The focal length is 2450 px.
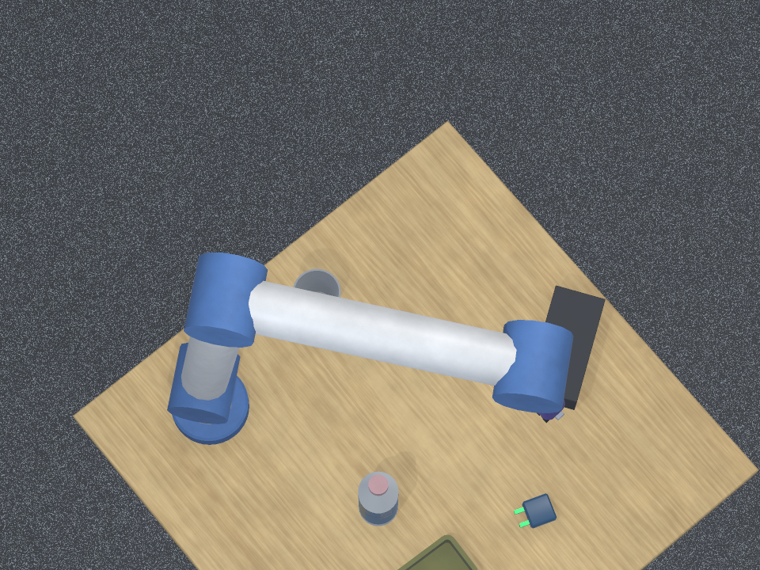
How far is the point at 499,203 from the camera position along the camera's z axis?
397.0 cm

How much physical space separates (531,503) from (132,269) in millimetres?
1237

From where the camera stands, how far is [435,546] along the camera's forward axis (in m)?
3.78

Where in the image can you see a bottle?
(378,499)

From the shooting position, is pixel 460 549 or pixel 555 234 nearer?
pixel 460 549

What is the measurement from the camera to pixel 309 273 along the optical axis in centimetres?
385.6

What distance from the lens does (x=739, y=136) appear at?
483.1cm

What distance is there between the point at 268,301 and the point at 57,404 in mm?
1556

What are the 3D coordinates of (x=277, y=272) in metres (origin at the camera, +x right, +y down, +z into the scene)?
(-0.165, -0.020, 3.937)

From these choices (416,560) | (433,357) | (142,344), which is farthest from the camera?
(142,344)

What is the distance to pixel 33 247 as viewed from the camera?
4766 mm

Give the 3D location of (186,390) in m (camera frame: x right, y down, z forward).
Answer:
(-0.290, 0.159, 3.674)

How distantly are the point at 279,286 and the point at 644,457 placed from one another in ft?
2.87

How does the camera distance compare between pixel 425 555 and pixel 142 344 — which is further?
pixel 142 344

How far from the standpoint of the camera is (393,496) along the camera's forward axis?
145.72 inches

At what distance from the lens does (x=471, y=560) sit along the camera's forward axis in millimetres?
3777

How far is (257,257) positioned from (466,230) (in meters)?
0.89

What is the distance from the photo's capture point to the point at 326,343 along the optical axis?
10.582 ft
